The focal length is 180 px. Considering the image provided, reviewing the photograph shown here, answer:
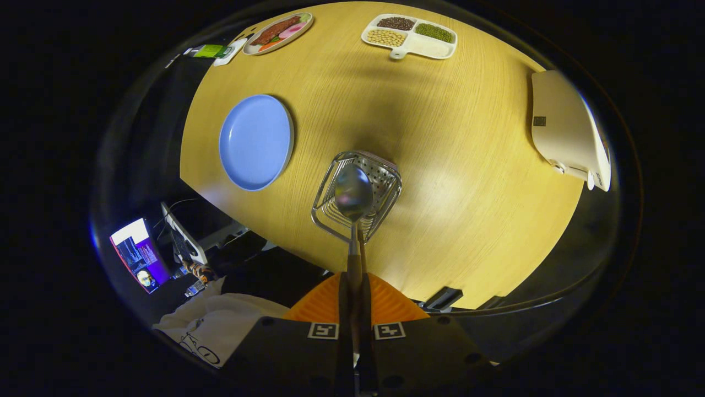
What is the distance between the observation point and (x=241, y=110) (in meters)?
0.27

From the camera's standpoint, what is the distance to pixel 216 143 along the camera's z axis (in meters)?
0.34

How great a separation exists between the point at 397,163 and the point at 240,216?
1.307ft

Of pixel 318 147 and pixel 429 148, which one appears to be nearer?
pixel 429 148

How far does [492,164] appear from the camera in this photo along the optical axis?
0.21 m

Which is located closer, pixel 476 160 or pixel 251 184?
pixel 476 160

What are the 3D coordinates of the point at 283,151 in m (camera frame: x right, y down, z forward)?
(-0.129, -0.112, 0.290)

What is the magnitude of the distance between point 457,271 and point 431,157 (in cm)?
24.7

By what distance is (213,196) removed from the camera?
408 mm

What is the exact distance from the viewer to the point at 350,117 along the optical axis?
25.0 cm

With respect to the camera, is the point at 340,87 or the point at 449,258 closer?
the point at 340,87

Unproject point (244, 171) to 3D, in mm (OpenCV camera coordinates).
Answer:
(-243, -87, 331)

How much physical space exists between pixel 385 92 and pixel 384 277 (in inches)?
14.95

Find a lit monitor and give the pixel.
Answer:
[137,255]

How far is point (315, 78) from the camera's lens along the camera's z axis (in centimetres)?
23.4

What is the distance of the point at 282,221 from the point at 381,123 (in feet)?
0.94

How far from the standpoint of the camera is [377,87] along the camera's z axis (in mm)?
221

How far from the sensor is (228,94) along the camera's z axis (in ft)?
0.91
